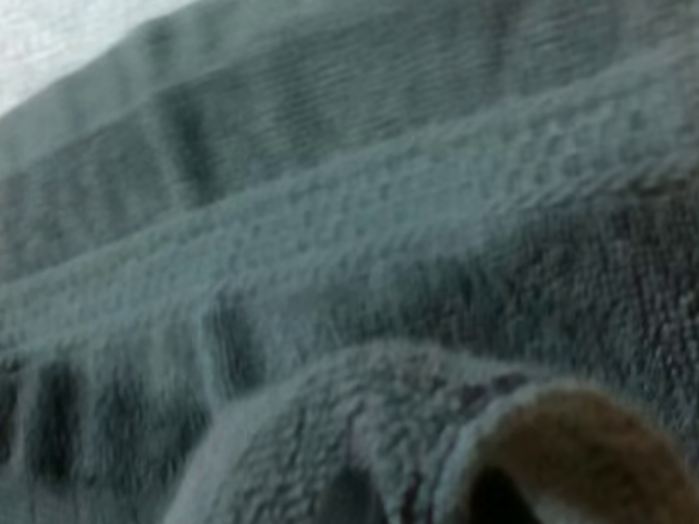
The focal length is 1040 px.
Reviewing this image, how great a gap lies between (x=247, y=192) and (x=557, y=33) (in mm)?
103

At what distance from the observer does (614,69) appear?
22.0 cm

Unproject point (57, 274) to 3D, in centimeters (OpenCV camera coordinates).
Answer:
(-9.5, 0.4, 34.3)

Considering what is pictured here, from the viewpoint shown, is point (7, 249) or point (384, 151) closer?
point (384, 151)

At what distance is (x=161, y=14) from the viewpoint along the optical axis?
0.949ft

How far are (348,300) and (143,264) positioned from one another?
0.263 ft

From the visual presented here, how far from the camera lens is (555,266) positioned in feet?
0.76

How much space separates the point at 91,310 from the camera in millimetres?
334

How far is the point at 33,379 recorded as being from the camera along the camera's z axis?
1.153ft

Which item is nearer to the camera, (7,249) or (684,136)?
(684,136)

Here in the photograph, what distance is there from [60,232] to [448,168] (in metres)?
0.15

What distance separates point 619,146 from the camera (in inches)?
8.65

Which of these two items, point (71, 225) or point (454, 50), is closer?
point (454, 50)

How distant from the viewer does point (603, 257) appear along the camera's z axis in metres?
0.22

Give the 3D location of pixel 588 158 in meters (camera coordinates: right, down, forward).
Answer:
(0.051, -0.022, 0.224)

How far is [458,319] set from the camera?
0.818ft

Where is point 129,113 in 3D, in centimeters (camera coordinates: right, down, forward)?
(-6.6, -4.4, 31.8)

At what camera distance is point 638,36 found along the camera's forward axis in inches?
8.52

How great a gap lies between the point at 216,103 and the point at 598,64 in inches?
4.61

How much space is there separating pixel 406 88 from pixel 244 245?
0.224 feet

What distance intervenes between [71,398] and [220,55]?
12.5 centimetres
